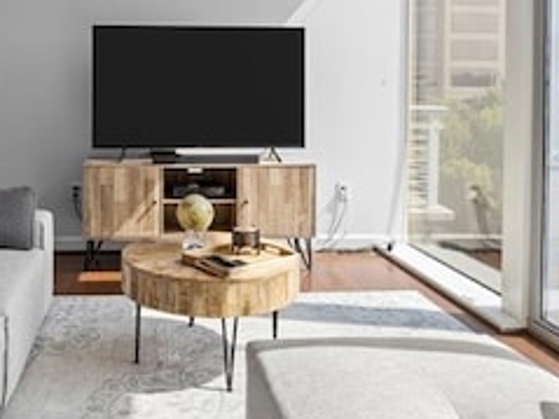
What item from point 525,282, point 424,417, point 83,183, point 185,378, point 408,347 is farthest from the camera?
point 83,183

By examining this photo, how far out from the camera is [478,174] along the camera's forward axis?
14.2 feet

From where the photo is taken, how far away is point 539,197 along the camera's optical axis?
3482 millimetres

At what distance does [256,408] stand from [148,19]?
3.42 metres

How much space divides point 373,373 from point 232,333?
4.15 ft

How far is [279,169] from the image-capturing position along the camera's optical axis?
15.0 feet

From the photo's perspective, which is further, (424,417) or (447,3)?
(447,3)

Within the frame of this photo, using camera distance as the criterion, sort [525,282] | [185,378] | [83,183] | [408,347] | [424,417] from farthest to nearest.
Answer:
[83,183], [525,282], [185,378], [408,347], [424,417]

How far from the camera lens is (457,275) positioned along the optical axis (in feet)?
15.2

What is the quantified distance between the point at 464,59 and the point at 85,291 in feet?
8.33

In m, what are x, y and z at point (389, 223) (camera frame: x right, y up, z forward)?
(0.72, -0.07, 5.23)

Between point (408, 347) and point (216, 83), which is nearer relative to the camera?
point (408, 347)

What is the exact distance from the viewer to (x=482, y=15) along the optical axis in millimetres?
4186

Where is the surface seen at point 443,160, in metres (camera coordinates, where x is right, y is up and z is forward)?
(0.99, 0.33, 4.77)

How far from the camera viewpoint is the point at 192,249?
2.98m

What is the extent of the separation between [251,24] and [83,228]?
1.75m

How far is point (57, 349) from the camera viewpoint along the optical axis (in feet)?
10.0

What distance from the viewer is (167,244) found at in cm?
327

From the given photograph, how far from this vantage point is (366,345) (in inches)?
82.0

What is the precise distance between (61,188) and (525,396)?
3.55 m

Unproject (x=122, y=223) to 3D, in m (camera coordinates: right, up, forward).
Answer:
(-0.96, -0.08, 4.40)

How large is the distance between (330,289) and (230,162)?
999mm
